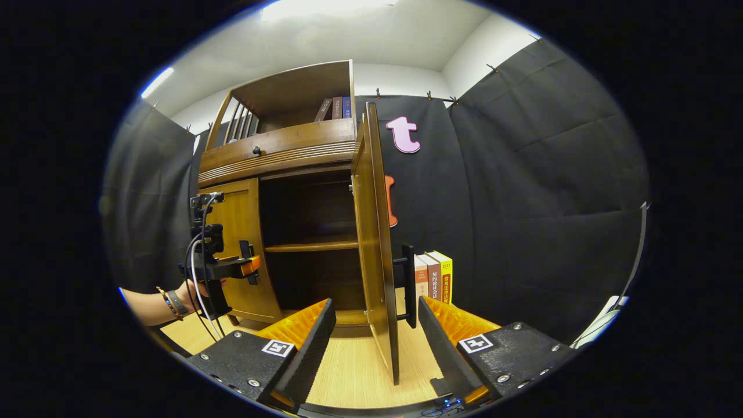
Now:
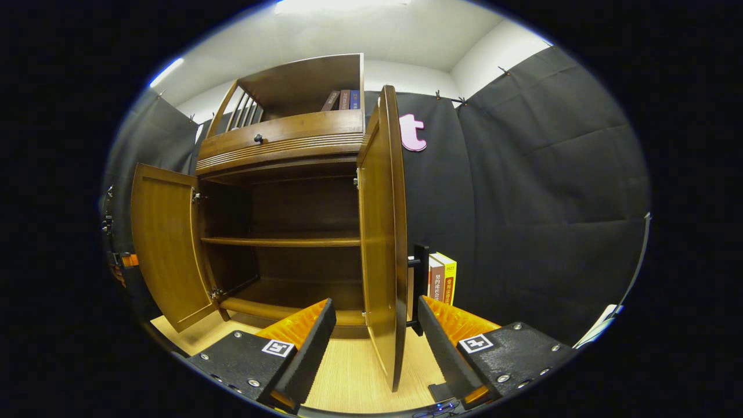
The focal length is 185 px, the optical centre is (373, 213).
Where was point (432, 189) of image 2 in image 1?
[428, 189]
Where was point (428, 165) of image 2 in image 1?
[422, 165]
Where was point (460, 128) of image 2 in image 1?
[452, 128]
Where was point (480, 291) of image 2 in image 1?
[481, 288]
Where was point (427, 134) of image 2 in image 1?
[420, 135]
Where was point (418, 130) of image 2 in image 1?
[411, 132]
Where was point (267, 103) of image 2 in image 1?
[263, 112]
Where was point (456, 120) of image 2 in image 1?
[448, 120]
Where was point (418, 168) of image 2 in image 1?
[413, 170]
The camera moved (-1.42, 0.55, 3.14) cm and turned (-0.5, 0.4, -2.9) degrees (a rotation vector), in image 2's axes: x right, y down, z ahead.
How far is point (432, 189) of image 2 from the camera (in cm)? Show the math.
Match in image 1: (428, 189)
Lens distortion: small
With the camera's turn undone = (428, 189) rotated by (0.5, -0.4, 2.9) degrees = (428, 190)
Disparity in x = 428 - 432 = -4 px, too small to triangulate
Estimated depth ≈ 101.5 cm
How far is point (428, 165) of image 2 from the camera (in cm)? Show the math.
Match in image 1: (422, 165)
Lens distortion: too large to triangulate
Estimated depth ≈ 102.3 cm
